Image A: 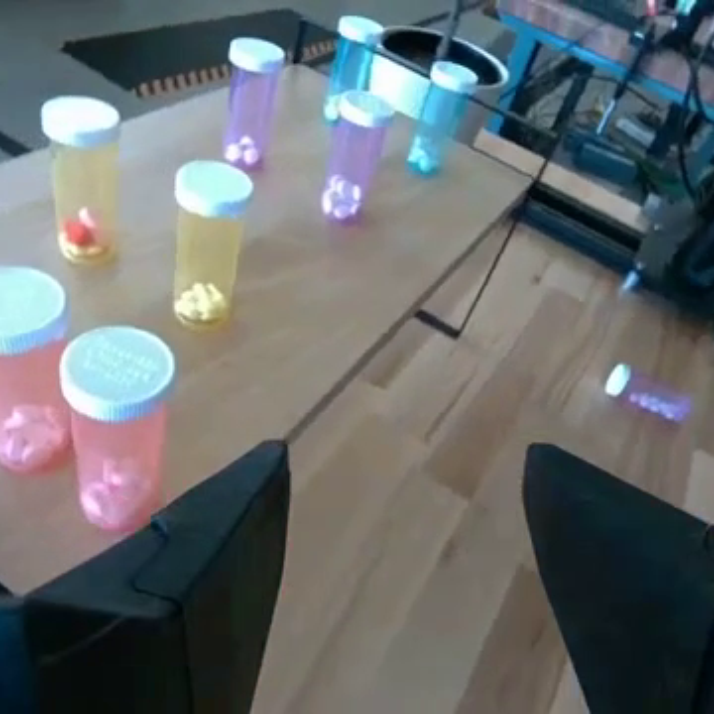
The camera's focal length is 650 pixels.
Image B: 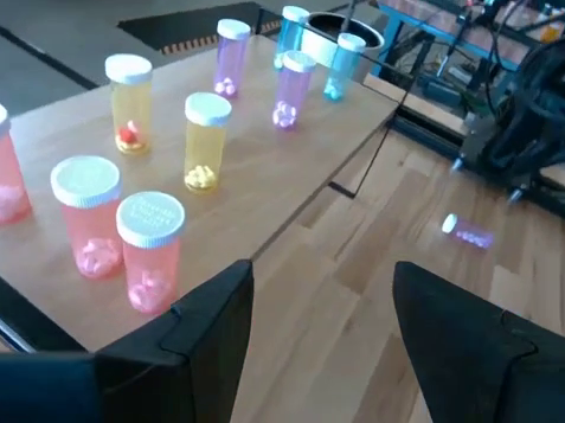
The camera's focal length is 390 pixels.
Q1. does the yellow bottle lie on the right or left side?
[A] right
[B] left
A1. B

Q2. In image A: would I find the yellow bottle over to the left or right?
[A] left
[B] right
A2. A

